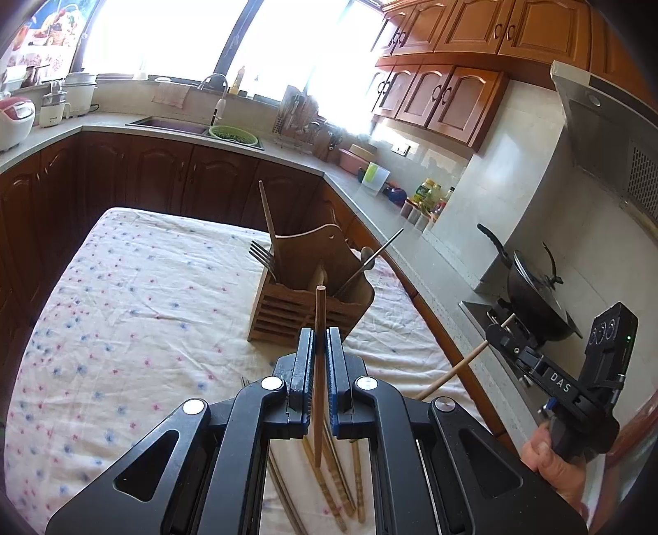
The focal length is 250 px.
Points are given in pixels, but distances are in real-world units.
1. How far is the point at (490, 387) located from the point at (430, 382)? A rough figure will do.
15cm
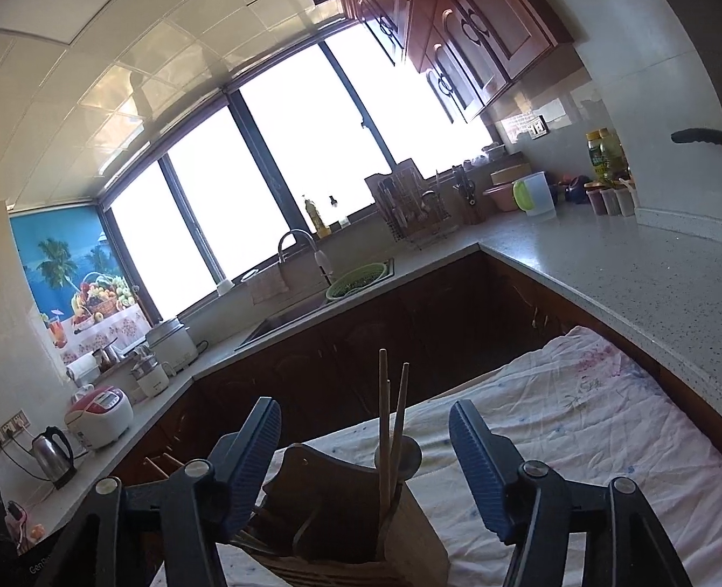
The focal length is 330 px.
2. How far is the point at (290, 263) located from the point at (302, 314)? A rough figure will do.
33cm
